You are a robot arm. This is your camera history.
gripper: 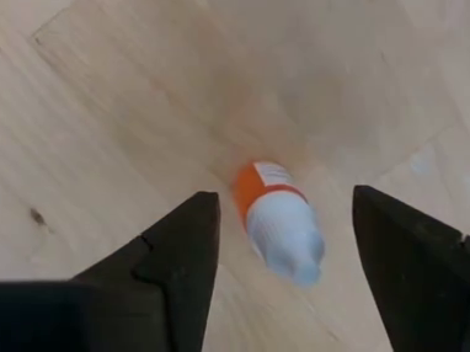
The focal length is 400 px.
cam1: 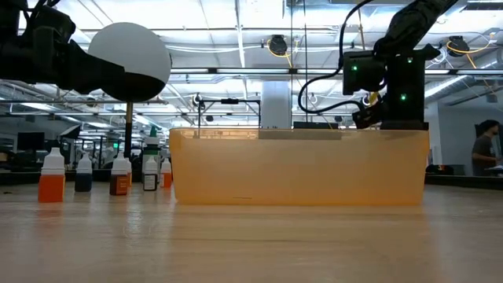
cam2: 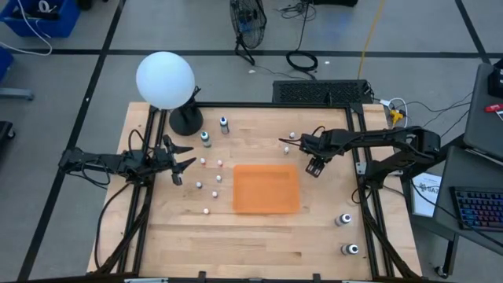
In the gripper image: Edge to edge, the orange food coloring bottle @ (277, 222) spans 17 millimetres.
